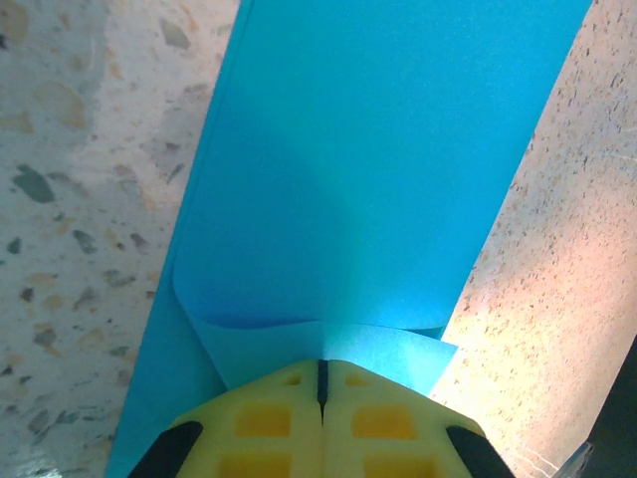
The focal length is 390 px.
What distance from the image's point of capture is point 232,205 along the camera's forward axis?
0.218 feet

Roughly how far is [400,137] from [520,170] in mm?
64

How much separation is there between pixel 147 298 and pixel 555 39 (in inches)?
5.17

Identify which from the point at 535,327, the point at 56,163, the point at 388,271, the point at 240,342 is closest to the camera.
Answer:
the point at 56,163

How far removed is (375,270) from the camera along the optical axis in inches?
3.82

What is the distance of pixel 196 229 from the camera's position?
0.06 m

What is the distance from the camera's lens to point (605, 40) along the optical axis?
13.7 cm

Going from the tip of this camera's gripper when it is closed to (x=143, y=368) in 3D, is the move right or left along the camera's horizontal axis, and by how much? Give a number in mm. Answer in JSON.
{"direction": "left", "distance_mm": 31}

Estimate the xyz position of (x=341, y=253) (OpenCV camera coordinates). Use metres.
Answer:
(0.005, 0.003, 0.087)

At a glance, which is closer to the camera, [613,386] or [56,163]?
[56,163]

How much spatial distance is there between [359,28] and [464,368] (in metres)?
0.13

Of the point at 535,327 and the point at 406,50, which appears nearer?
the point at 406,50

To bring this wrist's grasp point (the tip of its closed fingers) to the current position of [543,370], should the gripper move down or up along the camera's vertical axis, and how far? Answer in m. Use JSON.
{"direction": "down", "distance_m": 0.048}

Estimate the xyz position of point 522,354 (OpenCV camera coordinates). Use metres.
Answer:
(0.104, 0.059, 0.197)

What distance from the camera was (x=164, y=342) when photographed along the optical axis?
66mm

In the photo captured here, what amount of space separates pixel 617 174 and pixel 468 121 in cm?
15.2

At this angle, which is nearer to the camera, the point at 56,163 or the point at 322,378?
the point at 56,163

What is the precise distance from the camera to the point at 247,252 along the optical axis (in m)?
0.07

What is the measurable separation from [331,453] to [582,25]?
14.6cm

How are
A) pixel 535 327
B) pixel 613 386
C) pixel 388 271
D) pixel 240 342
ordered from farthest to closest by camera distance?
pixel 613 386, pixel 535 327, pixel 388 271, pixel 240 342

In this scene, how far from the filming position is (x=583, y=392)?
14.00 inches

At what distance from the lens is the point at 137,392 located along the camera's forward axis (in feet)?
0.22

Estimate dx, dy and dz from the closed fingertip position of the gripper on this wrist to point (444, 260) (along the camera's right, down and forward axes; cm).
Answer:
(3.7, -2.8, 2.3)

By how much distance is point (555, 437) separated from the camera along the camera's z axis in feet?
1.12

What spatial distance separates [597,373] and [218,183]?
443 mm

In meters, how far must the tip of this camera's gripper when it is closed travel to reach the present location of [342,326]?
0.01

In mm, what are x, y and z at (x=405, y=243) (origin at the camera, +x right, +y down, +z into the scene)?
(23, 1, 101)
